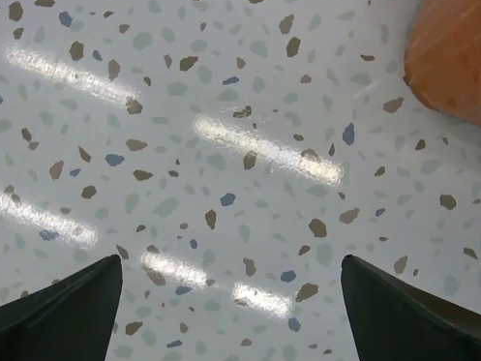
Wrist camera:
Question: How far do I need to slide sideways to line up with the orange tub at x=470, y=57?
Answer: 16.7cm right

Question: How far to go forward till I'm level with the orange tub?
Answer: 17.3cm

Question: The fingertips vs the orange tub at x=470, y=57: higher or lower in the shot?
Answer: lower

